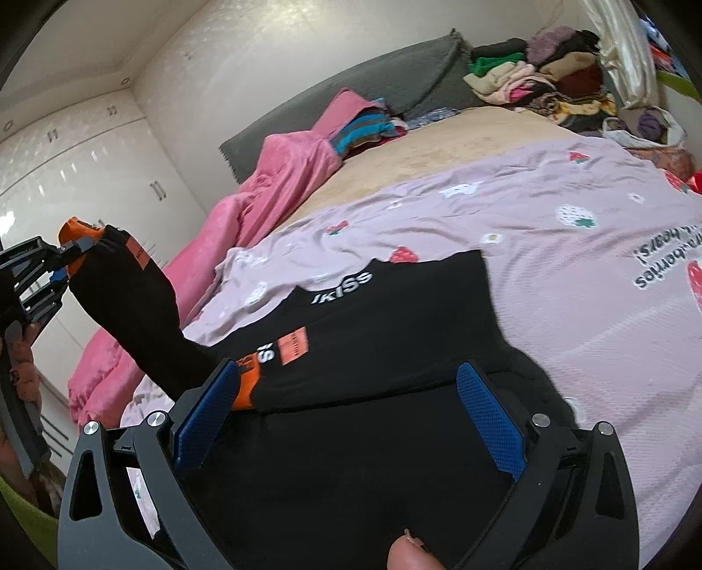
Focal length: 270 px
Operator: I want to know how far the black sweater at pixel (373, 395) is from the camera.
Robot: 23.5 centimeters
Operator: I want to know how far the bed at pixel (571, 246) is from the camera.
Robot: 24.6 centimeters
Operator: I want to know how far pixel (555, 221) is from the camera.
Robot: 29.2 centimeters
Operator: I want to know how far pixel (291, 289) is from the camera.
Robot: 46.4 centimeters
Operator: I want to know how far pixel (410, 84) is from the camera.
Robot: 145.0 centimeters
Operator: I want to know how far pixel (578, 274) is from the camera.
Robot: 21.4 centimeters
